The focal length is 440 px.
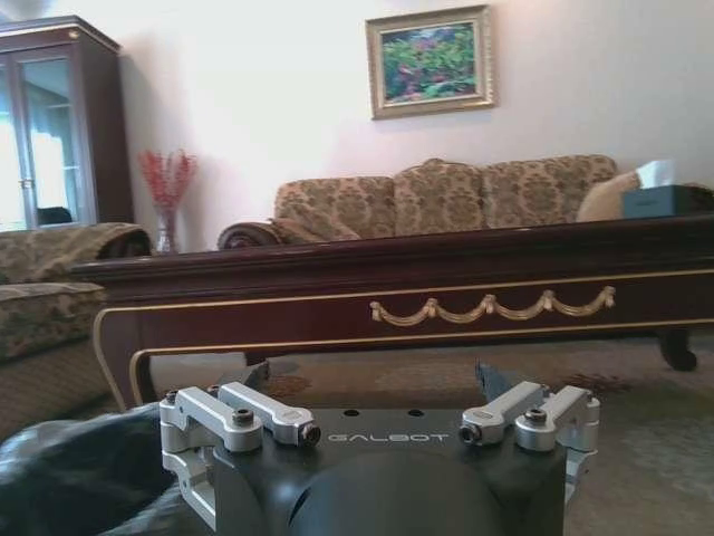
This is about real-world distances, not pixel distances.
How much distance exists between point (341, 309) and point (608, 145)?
260.7 centimetres

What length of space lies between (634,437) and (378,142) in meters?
2.312

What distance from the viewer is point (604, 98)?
2.701m

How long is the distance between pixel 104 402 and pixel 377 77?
7.972 ft

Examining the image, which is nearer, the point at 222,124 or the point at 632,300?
the point at 632,300

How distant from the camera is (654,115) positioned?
2663 mm

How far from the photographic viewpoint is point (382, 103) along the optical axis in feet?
9.441

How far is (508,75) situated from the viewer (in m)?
2.772

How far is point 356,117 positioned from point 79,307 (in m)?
2.121

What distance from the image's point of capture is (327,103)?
115.14 inches

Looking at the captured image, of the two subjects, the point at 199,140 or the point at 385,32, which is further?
the point at 199,140

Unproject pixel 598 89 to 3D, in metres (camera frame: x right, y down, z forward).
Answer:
(1.543, -1.127, 2.704)

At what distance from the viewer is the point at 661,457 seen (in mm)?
915

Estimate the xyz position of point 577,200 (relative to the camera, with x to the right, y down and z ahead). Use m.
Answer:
(1.263, -0.390, 2.429)

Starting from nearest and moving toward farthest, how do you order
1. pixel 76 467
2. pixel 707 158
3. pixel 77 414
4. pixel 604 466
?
1. pixel 76 467
2. pixel 604 466
3. pixel 77 414
4. pixel 707 158

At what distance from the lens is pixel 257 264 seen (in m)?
0.853

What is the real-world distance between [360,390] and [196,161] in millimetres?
2241

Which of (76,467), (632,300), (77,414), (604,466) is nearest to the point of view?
(76,467)

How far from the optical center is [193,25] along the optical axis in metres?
3.006

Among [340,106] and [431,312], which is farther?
[340,106]

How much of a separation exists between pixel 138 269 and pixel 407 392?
0.939 m

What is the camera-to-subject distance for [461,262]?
2.695ft

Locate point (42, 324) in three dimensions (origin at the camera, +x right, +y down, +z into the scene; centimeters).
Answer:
(-86.3, 15.2, 120.9)
